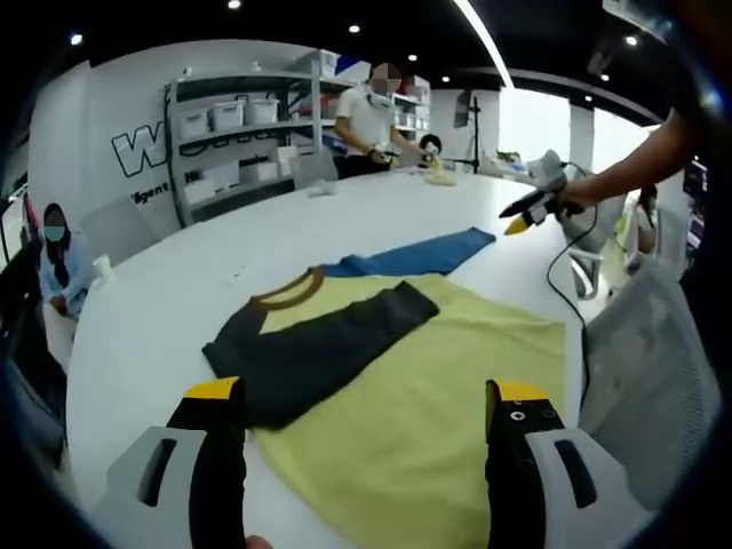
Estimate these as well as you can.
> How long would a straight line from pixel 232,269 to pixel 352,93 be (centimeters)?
150.5 centimeters.
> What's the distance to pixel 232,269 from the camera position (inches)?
18.0 inches.
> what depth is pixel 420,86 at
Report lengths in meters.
3.827 meters.
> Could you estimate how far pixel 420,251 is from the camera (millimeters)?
498 millimeters.
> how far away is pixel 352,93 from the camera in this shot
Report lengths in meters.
1.320 meters.
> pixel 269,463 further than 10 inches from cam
No.
